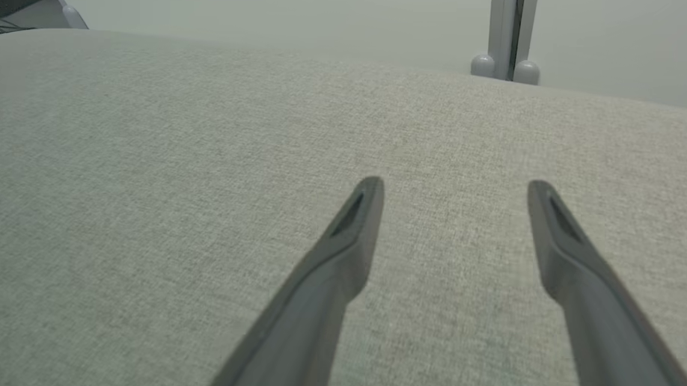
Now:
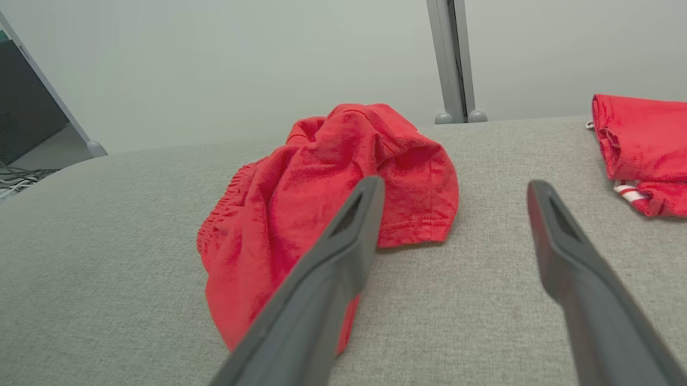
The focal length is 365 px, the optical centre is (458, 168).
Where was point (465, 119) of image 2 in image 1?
[511, 69]
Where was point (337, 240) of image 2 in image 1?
on the gripper
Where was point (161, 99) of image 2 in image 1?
out of view
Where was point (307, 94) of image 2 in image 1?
out of view
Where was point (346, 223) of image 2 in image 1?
on the gripper
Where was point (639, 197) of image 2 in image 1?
out of view
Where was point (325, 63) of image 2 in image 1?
out of view
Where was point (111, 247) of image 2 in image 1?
out of view
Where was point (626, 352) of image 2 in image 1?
on the gripper
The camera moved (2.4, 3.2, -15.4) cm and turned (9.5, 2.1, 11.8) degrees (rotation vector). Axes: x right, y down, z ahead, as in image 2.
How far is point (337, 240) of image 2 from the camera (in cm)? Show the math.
In image 1: it moves with the camera, so can't triangulate
Depth by eye ≈ 8.1 cm
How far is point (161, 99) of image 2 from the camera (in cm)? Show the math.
In image 1: out of view, so can't triangulate
Depth by eye ≈ 82.8 cm
